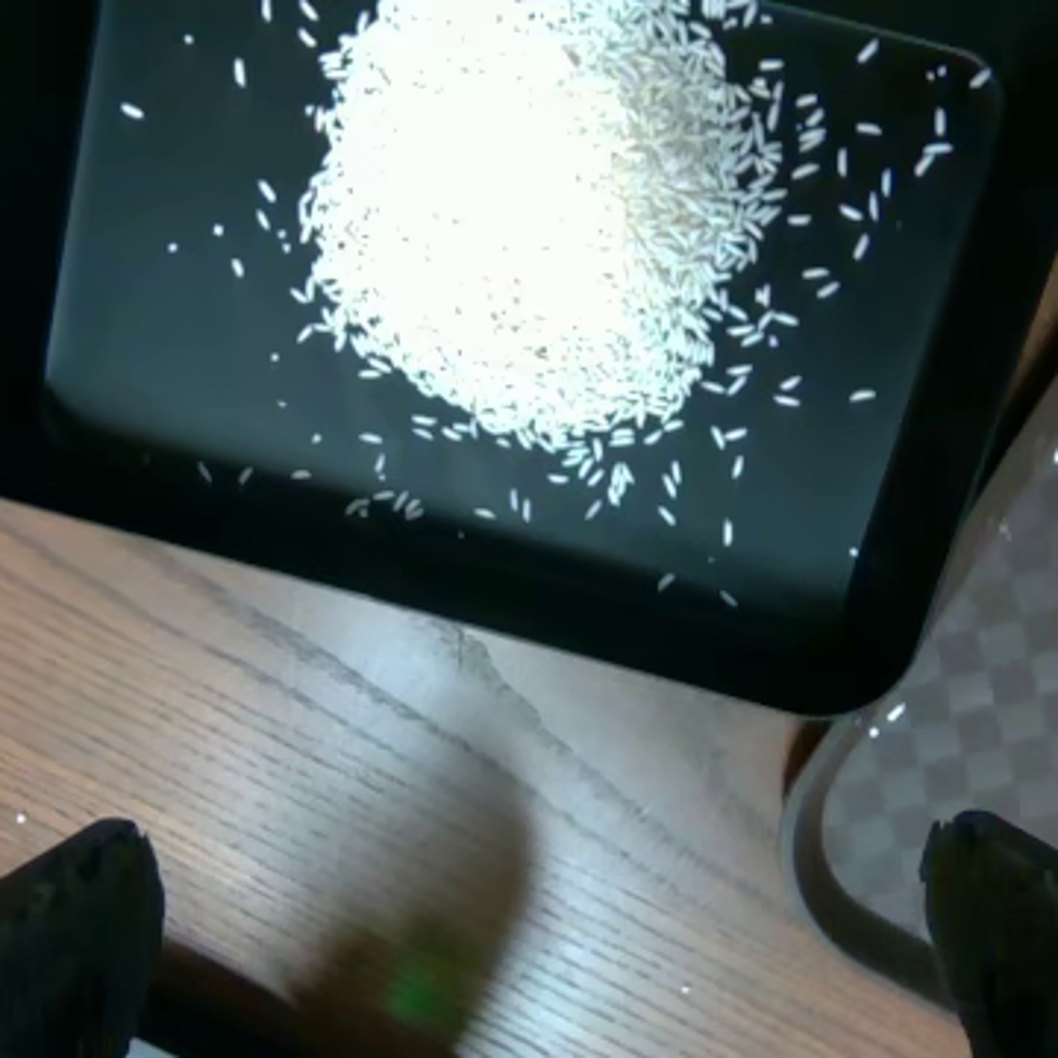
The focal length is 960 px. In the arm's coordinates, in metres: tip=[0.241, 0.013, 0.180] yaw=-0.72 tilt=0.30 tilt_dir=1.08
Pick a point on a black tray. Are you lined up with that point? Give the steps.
Black tray: pixel (104, 380)
Where the gripper would land: (574, 544)
Gap right in the image ≈ -0.142 m
Gap up in the image ≈ 0.045 m
Image right, in the arm's axes = (cos(yaw), sin(yaw)) = (cos(-0.72), sin(-0.72)) = (0.752, -0.659)
Image up, in the arm's axes = (-sin(yaw), cos(yaw)) = (0.659, 0.752)
Move = gap right × image right + gap up × image up = -0.142 × (0.752, -0.659) + 0.045 × (0.659, 0.752) = (-0.077, 0.127) m
New position = tip + move = (0.241, 0.013) + (-0.077, 0.127) = (0.164, 0.140) m
Length of the move = √((-0.077)² + 0.127²) = 0.149 m
Lined up (within 0.02 m)? 0.149 ≥ 0.02, so no
